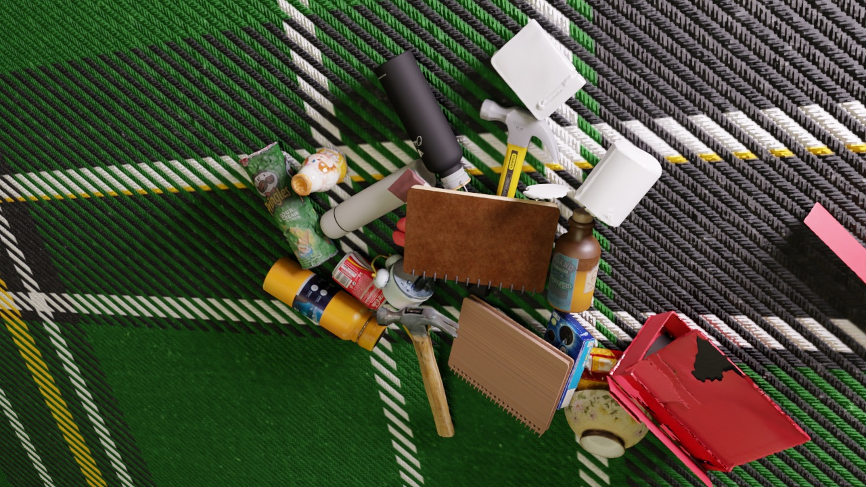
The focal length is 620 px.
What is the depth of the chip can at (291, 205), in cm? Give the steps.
Edge pixels: (258, 150), (322, 264)
Actual size across the view ~ 22.7 cm
Apparent size = sqrt((322 - 258)**2 + (264 - 150)**2) = 131 px
Depth = focal length * actual size / apparent size = 620 * 22.7 / 131 = 107.4 cm
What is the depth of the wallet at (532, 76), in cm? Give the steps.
Edge pixels: (511, 38), (565, 102)
Actual size across the view ~ 11.4 cm
Apparent size = sqrt((565 - 511)**2 + (102 - 38)**2) = 84 px
Depth = focal length * actual size / apparent size = 620 * 11.4 / 84 = 84.1 cm
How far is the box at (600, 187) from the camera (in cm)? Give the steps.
Edge pixels: (529, 198), (633, 144)
Actual size across the view ~ 15.9 cm
Apparent size = sqrt((633 - 529)**2 + (198 - 144)**2) = 117 px
Depth = focal length * actual size / apparent size = 620 * 15.9 / 117 = 84.3 cm
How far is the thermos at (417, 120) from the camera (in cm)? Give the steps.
Edge pixels: (392, 58), (460, 188)
Actual size across the view ~ 21.9 cm
Apparent size = sqrt((460 - 392)**2 + (188 - 58)**2) = 147 px
Depth = focal length * actual size / apparent size = 620 * 21.9 / 147 = 92.4 cm
